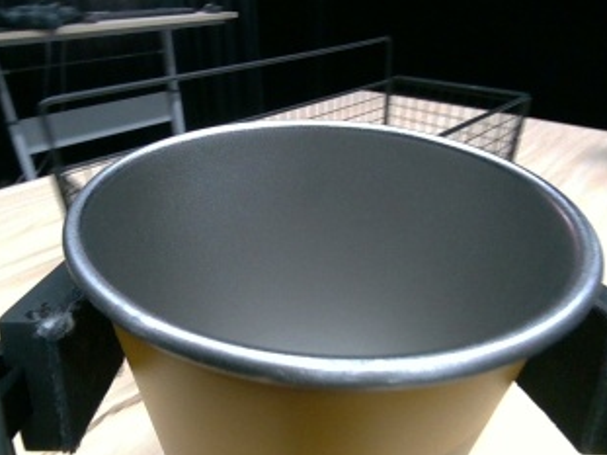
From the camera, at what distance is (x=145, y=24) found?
1544mm

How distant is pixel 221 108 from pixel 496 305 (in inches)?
106.17

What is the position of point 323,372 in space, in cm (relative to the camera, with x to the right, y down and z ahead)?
(0.2, 1.4, 4.1)

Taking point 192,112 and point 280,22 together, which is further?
point 192,112

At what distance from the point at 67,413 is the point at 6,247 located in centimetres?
32.6

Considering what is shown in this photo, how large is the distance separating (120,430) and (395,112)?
57.1cm

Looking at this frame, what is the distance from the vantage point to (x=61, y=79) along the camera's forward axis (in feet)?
5.930

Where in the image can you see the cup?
[330,276]

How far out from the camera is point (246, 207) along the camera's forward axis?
0.328ft

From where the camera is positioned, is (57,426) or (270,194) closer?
(57,426)

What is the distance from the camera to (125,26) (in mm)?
1492

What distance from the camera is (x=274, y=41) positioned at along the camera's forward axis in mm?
1584

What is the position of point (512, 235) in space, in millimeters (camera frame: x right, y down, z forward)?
(35, 1, 76)

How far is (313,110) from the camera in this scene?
2.187ft

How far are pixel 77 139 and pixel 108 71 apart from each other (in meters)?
0.362

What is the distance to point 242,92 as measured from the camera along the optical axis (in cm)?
266.6

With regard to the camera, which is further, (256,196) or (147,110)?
(147,110)

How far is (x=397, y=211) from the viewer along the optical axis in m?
0.098
